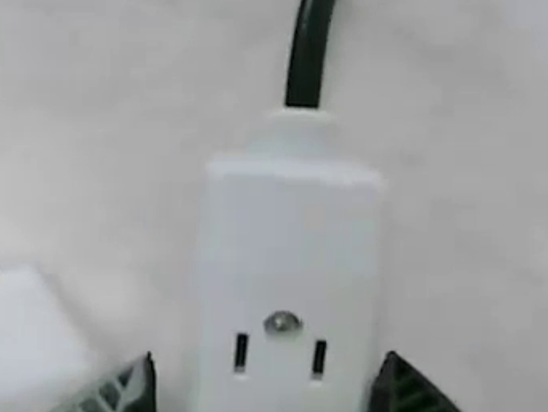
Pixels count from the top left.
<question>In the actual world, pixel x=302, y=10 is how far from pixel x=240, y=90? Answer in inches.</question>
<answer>0.7 inches</answer>
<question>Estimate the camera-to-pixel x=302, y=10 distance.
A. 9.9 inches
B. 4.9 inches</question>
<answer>B</answer>
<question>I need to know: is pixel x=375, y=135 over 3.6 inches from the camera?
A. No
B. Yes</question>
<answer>B</answer>
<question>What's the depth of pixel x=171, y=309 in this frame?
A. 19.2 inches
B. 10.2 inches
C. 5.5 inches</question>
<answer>C</answer>
